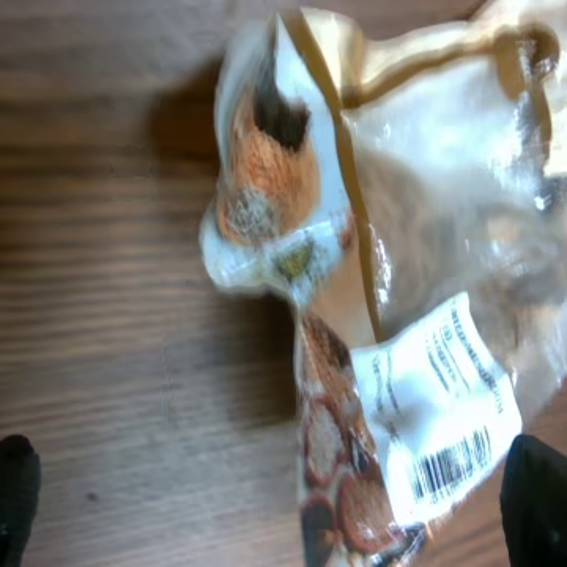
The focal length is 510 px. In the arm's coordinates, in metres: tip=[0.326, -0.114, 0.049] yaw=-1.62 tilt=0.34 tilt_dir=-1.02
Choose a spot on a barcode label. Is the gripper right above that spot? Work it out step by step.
Barcode label: pixel (444, 470)
Where the gripper would land: (204, 350)
Gap right in the picture ~ 0.028 m
Gap up in the picture ~ 0.004 m
Picture right, in the arm's axes = (cos(yaw), sin(yaw)) = (cos(-1.62), sin(-1.62)) = (-0.049, -0.999)
Picture up, in the arm's axes = (-sin(yaw), cos(yaw)) = (0.999, -0.049)
Move = gap right * picture right + gap up * picture up = 0.028 * (-0.049, -0.999) + 0.004 * (0.999, -0.049) = (0.003, -0.028) m
New position = tip + move = (0.326, -0.114) + (0.003, -0.028) = (0.329, -0.142) m
Distance to move = sqrt(0.003**2 + (-0.028)**2) = 0.028 m
Lined up (within 0.02 m)? 0.028 >= 0.02, so no
